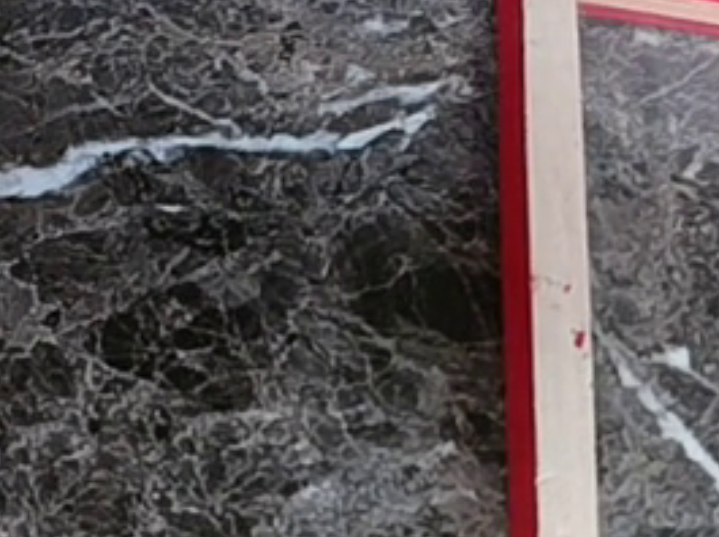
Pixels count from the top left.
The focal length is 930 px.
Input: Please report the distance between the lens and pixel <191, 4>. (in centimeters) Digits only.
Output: 23.3
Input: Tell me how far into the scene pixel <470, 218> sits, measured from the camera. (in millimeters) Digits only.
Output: 236
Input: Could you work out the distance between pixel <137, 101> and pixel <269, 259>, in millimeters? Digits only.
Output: 52
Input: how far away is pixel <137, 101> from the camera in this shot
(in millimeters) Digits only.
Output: 226
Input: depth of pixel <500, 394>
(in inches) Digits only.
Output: 9.0
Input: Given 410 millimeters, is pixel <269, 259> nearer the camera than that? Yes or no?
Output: yes
